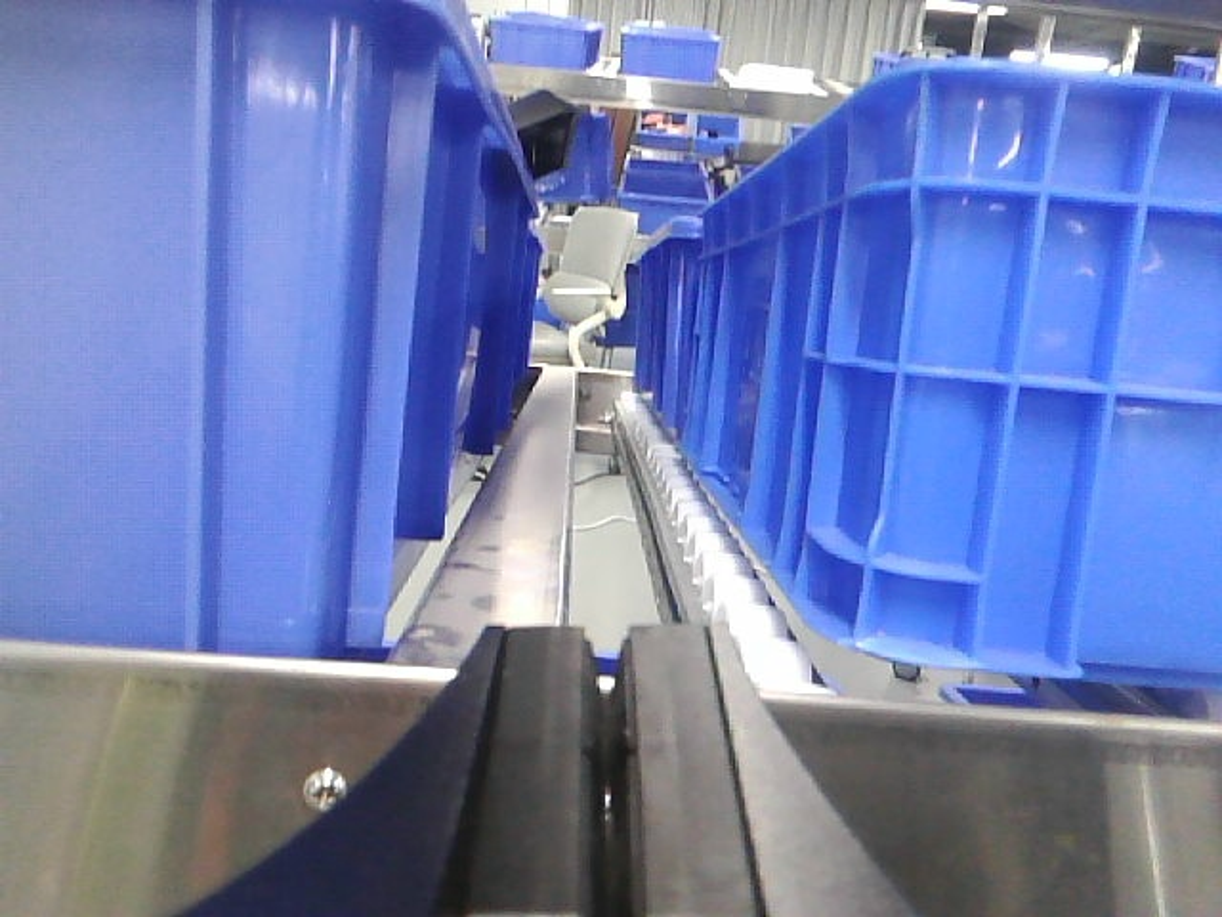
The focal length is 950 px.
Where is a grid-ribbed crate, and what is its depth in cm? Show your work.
Location: (993, 383)
Endpoints: (929, 62), (929, 665)
Size in pixels = 665 - 62 = 603 px
True size ≈ 15.5 cm
Distance = focal length * true size / size in pixels = 950 * 15.5 / 603 = 24.4 cm
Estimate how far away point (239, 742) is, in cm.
19.8
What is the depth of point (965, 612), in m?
0.255
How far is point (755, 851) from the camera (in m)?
0.072
